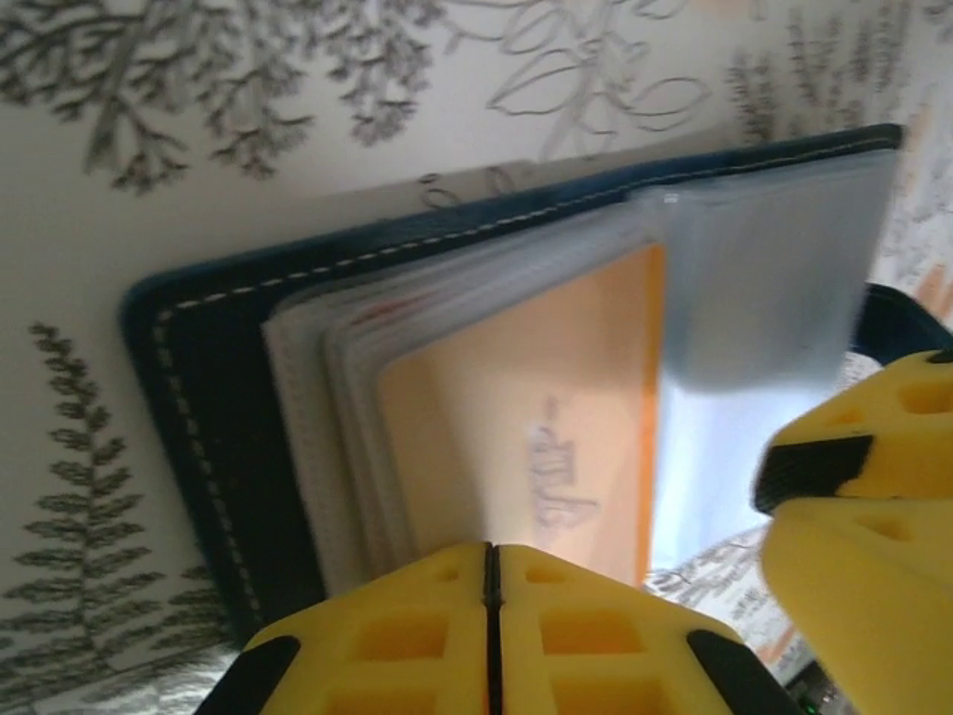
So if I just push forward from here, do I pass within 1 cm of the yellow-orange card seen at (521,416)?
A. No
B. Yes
A
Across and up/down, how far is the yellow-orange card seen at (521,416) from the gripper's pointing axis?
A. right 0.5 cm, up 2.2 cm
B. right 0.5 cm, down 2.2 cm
A
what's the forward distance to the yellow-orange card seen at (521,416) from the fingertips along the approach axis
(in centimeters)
1.1 cm
